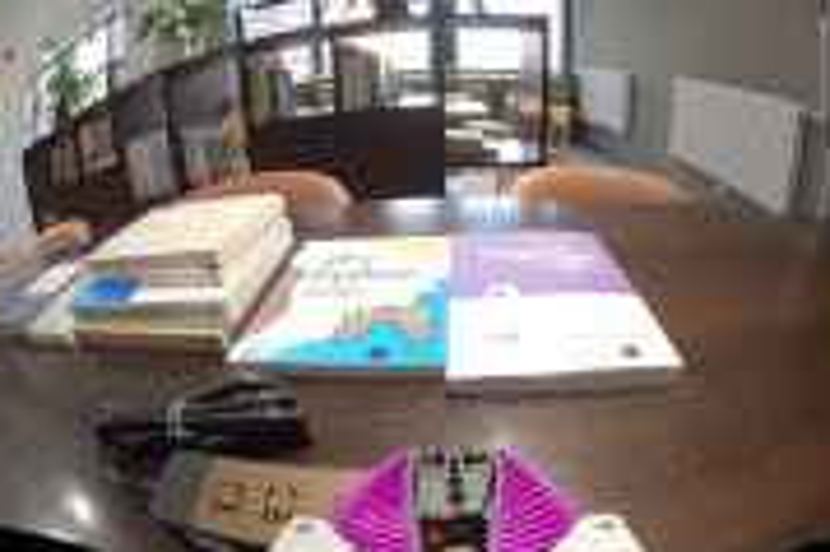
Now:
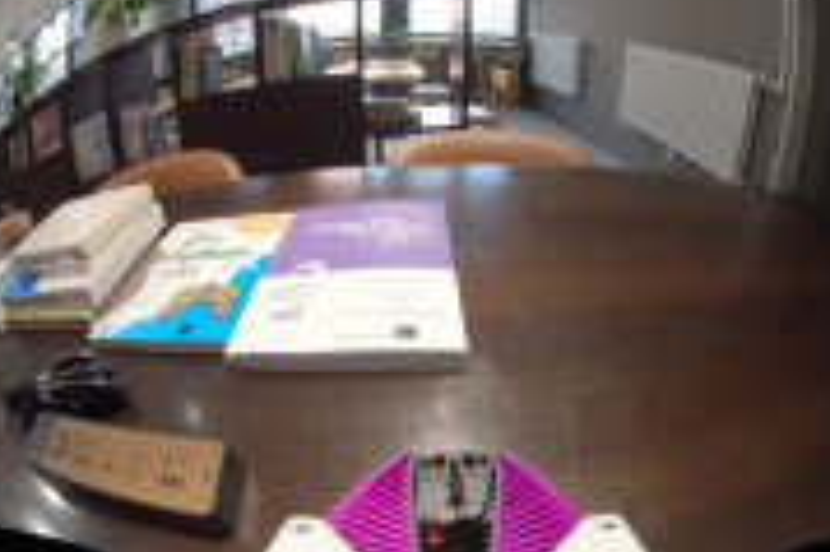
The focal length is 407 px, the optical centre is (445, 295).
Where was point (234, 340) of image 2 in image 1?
[452, 365]
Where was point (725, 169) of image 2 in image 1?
[776, 201]
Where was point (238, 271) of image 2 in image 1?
[418, 293]
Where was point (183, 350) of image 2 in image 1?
[381, 375]
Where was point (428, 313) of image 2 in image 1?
[640, 335]
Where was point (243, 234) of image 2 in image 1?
[400, 256]
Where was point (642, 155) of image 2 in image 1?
[693, 190]
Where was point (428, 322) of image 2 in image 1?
[644, 343]
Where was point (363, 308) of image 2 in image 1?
[578, 331]
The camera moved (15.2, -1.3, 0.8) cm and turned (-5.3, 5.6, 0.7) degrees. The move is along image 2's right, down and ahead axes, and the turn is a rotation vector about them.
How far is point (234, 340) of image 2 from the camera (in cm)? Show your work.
Match in image 1: (452, 365)
Lens distortion: too large to triangulate
Depth by eye ≈ 30.4 cm
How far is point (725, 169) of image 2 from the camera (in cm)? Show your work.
Match in image 1: (776, 201)
Lens distortion: too large to triangulate
Depth by eye ≈ 195.0 cm
